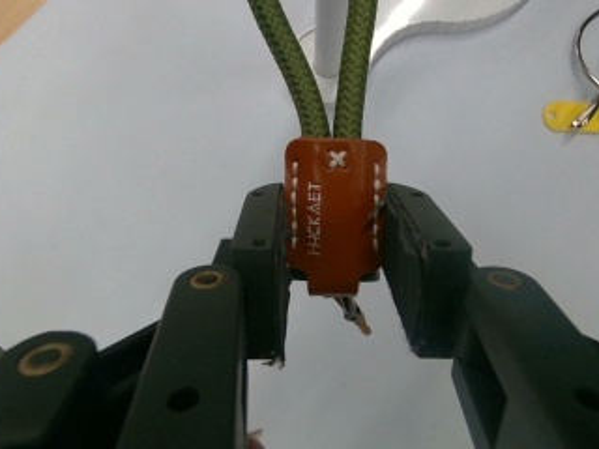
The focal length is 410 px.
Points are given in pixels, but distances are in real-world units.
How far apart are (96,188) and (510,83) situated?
12.30 inches

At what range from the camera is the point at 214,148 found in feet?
0.967

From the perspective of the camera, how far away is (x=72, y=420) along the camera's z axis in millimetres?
54

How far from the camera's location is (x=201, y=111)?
29.6 centimetres

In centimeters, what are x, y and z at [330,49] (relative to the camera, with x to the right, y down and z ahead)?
(2.0, -11.0, 25.4)

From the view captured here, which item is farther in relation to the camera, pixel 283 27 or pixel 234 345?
pixel 283 27

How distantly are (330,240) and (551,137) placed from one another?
0.881 feet

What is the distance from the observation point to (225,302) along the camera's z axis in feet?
0.232

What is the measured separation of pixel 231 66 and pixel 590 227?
0.287 metres

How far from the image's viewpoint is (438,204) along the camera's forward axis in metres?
0.290

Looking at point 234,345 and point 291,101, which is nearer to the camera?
point 234,345

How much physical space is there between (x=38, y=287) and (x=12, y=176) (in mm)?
82

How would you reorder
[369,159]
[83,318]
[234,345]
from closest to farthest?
1. [234,345]
2. [369,159]
3. [83,318]

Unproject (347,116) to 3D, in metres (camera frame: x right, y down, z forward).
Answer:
(0.013, -0.029, 0.107)

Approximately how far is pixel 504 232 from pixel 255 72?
0.216 m

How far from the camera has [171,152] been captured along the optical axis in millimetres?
295

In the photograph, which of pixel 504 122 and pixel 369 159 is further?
pixel 504 122

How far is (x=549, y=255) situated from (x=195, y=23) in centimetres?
31.0

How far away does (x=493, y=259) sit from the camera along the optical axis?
0.287 metres

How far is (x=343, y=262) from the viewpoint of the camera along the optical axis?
104mm

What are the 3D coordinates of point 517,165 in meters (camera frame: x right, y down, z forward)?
(0.159, -0.043, 0.291)

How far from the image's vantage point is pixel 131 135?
296 mm

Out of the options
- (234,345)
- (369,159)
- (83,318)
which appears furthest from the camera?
(83,318)
